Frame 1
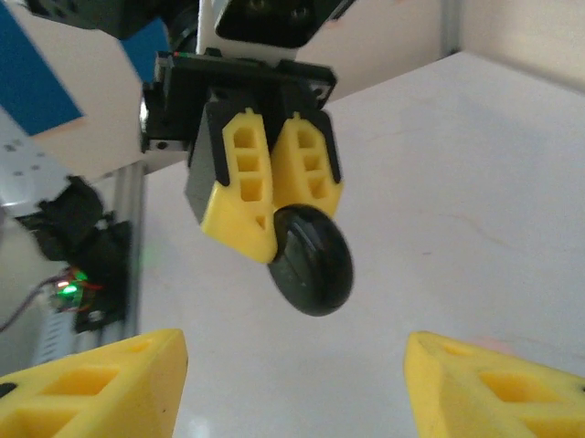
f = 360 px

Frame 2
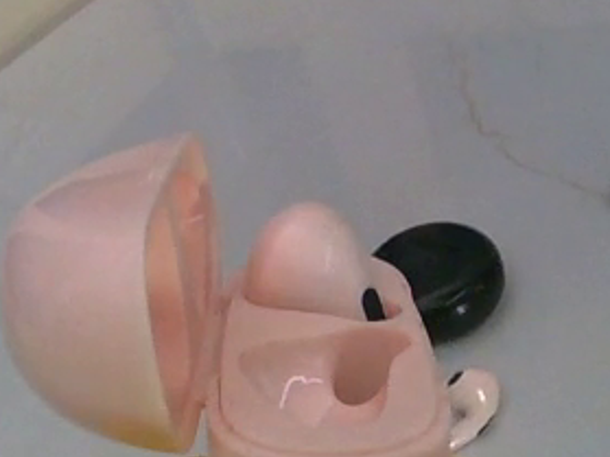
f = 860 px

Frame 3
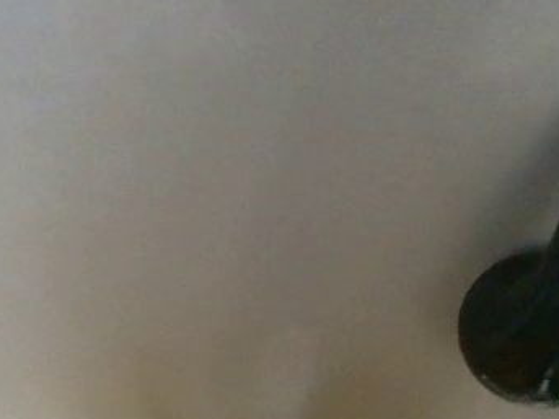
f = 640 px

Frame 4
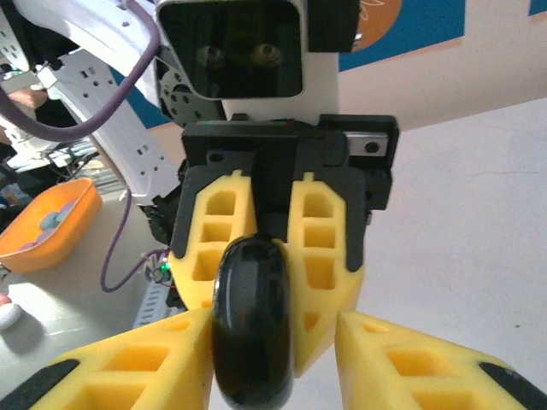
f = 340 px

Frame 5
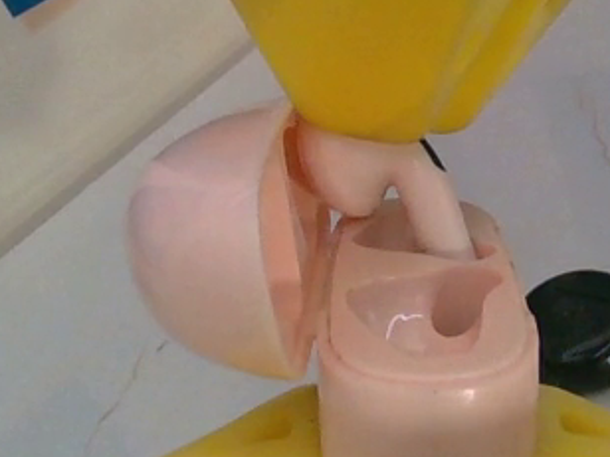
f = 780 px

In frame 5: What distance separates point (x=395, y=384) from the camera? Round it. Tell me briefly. Estimated at 7 centimeters.
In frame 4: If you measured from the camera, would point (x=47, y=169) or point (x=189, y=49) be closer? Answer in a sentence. Point (x=189, y=49) is the nearer one.
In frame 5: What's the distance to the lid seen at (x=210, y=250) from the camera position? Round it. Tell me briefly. Roughly 7 centimeters from the viewpoint.
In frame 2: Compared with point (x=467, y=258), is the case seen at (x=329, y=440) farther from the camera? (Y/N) N
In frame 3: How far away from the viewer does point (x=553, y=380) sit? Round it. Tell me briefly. About 6 centimeters.
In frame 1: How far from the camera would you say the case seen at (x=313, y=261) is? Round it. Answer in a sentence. It's roughly 14 centimeters from the lens.
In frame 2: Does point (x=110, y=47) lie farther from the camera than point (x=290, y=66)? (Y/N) Y
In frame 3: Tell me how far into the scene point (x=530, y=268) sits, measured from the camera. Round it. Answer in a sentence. Its depth is about 7 centimeters.
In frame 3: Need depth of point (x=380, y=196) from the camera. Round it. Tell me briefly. About 7 centimeters.
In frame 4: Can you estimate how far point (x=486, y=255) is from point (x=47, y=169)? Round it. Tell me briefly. 138 centimeters or so.
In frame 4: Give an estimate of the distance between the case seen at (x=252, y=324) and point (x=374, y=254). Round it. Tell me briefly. Best guess: 41 centimeters.
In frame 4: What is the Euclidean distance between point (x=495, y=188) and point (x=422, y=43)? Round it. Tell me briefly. About 32 centimeters.
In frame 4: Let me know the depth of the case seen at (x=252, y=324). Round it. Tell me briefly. 8 centimeters or so.
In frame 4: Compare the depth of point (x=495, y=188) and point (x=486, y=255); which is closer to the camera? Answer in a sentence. I'd say point (x=486, y=255).
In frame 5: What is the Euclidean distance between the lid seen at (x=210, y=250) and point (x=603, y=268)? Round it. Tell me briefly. About 26 centimeters, straight-line.
